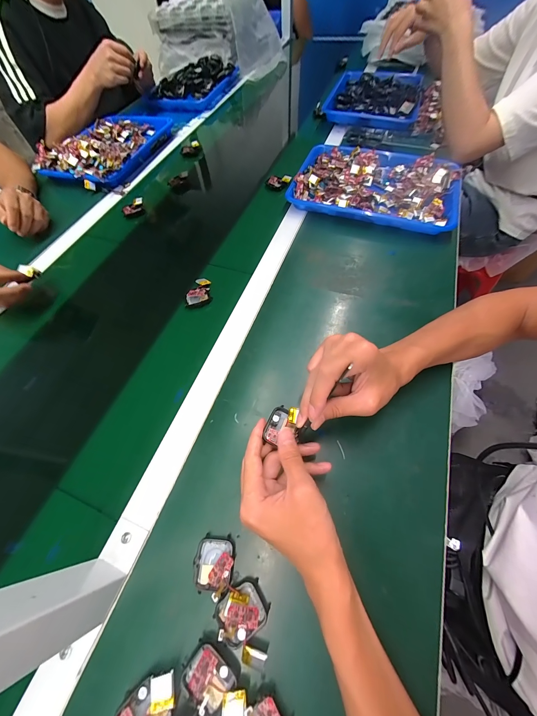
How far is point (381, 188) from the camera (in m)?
0.535
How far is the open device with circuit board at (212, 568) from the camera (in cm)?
26.3
